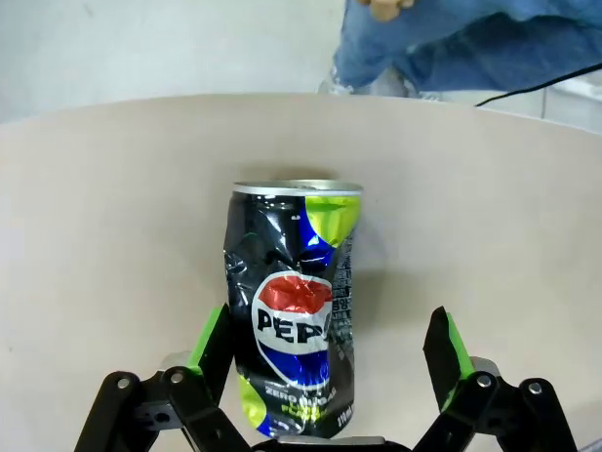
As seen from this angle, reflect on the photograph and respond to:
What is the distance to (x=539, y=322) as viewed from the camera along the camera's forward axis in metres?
0.185

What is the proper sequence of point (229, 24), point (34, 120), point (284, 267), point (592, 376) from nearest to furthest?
point (284, 267)
point (34, 120)
point (592, 376)
point (229, 24)

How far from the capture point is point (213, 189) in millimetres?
164

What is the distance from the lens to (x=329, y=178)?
6.52 inches

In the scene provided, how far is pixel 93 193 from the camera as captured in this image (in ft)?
0.529

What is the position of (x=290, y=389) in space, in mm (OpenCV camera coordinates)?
(-4, 63, 127)

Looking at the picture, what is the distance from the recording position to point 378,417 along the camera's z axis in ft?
0.628

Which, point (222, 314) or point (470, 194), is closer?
point (222, 314)

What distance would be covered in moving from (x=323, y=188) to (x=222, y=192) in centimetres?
6.1

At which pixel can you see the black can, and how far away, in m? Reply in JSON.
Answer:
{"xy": [291, 287], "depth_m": 0.121}

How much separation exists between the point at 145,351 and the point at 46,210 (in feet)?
0.320

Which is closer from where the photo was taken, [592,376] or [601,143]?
[601,143]

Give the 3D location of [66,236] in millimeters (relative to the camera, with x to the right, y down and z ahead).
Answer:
(-128, 5, 164)

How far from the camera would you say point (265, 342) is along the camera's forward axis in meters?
0.127

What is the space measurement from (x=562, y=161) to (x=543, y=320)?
0.333 ft

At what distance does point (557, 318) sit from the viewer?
0.186 m

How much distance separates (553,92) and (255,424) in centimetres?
126.5

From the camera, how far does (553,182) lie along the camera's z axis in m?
0.170
